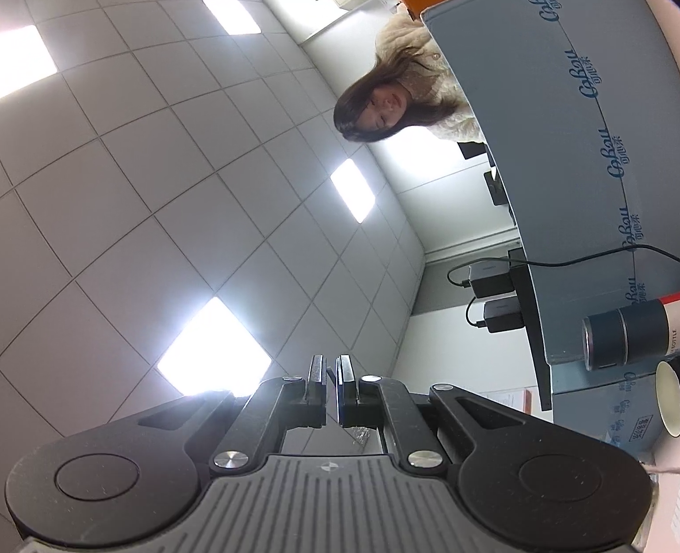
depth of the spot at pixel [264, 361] About 212 centimeters
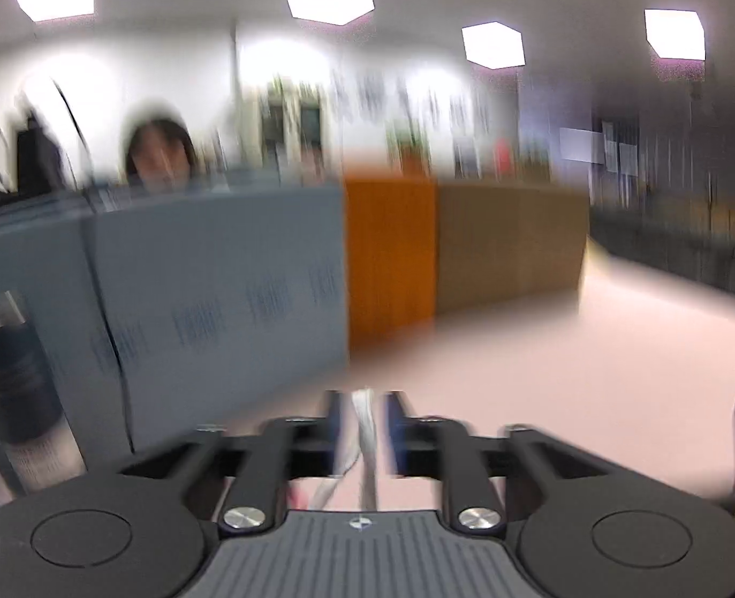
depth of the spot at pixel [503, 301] About 76 centimeters
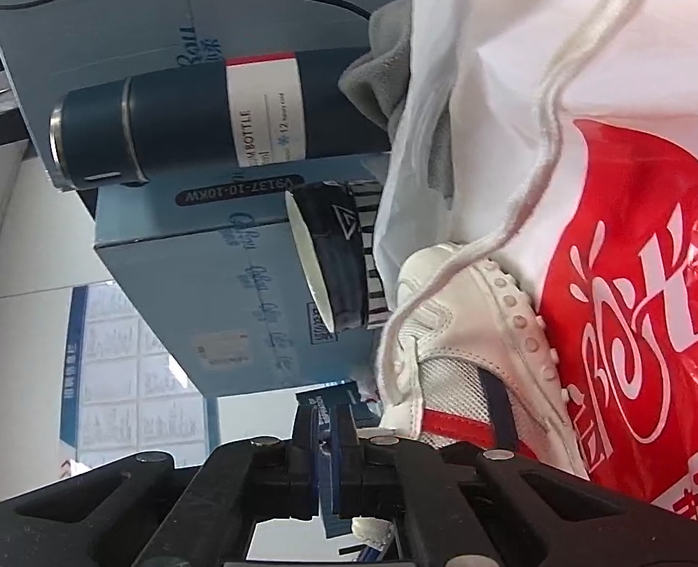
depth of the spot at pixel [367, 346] About 77 centimeters
